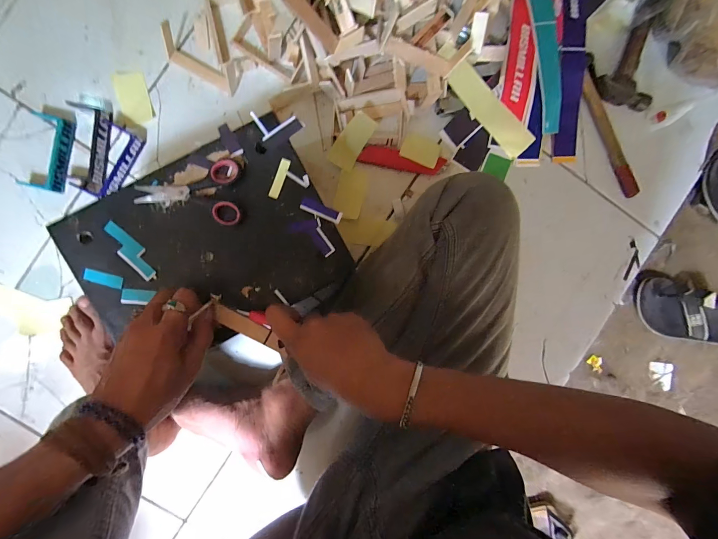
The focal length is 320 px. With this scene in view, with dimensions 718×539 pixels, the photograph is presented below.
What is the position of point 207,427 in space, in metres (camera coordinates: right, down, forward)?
(-0.207, 0.216, 0.440)

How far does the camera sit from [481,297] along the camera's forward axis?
0.381m

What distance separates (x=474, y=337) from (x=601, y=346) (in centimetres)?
45.6

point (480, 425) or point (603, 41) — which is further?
point (603, 41)

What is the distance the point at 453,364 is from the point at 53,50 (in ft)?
2.323

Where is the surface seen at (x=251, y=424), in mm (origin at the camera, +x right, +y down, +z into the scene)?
(-146, 211, 438)

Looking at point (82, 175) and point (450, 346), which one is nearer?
point (450, 346)

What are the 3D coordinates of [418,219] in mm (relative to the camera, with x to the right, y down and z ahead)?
(75, -64, 410)

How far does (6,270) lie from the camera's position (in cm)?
47.2

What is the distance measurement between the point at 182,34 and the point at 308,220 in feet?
1.204

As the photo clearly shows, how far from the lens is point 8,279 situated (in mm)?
473

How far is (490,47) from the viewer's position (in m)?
0.475

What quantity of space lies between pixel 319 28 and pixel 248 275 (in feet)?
1.049

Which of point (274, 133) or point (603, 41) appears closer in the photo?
point (274, 133)

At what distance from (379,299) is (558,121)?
39.4 centimetres

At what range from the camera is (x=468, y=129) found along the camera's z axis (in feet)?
1.615

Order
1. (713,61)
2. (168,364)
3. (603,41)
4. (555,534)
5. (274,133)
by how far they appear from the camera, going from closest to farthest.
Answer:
(168,364) → (274,133) → (713,61) → (603,41) → (555,534)

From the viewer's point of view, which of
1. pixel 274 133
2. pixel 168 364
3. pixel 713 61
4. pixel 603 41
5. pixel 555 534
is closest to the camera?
pixel 168 364

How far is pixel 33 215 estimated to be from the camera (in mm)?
467

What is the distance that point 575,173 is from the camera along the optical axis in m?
0.523

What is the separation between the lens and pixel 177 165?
0.356 meters

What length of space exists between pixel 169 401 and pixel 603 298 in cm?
62.8

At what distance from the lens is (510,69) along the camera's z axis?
0.472m
